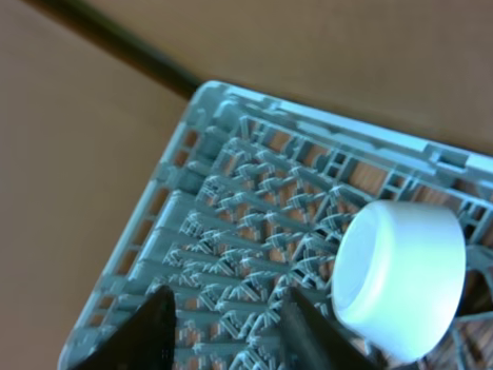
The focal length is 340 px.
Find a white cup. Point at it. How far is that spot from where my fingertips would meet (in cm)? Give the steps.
Where the fingertips would meet: at (225, 304), depth ≈ 9.5 cm
White cup: at (399, 271), depth ≈ 23.4 cm
Forward = object depth - fingertip depth = 23.4 - 9.5 = 13.9 cm
Right of the fingertips ≈ 11.9 cm
Down from the fingertips ≈ 2.9 cm
Straight-line distance = sqrt(forward^2 + right^2 + down^2) = sqrt(13.9^2 + 11.9^2 + 2.9^2) = 18.5 cm
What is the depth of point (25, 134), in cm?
43.8
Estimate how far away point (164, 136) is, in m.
0.554
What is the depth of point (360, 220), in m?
0.270
